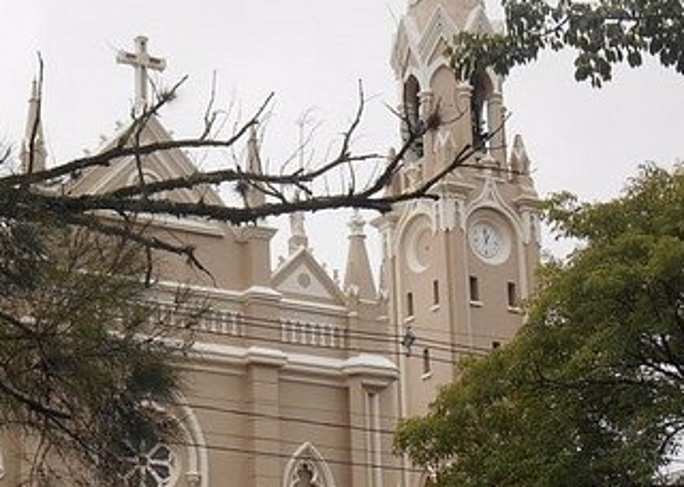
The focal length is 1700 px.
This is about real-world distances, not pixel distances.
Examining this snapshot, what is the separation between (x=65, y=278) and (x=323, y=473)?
73.5ft

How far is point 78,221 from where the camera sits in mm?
9839

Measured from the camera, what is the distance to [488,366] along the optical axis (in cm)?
2300

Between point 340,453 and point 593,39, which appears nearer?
point 593,39

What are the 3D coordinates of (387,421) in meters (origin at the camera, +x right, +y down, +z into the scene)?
(0.89, 3.47, 33.18)

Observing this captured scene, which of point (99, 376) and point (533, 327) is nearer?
point (99, 376)

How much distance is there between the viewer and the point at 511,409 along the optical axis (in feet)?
73.7

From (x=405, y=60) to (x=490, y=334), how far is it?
837cm

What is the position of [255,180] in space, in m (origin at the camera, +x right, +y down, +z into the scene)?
(-0.47, -0.34, 9.22)

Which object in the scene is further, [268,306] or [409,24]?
[409,24]

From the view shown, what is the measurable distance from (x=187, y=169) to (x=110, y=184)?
4.76 feet

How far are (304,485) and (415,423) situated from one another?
903cm

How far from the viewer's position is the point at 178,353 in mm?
11552

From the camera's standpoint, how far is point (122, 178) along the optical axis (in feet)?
100

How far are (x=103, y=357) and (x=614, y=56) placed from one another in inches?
142

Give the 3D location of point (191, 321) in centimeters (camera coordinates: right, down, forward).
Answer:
(-98, 51, 1102)

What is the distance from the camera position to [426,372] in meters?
45.4

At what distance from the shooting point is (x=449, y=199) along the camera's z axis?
44182mm

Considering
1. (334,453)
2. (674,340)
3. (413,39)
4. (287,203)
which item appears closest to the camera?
(287,203)

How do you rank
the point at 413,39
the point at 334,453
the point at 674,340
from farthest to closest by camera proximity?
1. the point at 413,39
2. the point at 334,453
3. the point at 674,340

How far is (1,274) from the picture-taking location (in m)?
10.0

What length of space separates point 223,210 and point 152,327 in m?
1.97

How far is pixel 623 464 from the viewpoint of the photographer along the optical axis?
2015cm
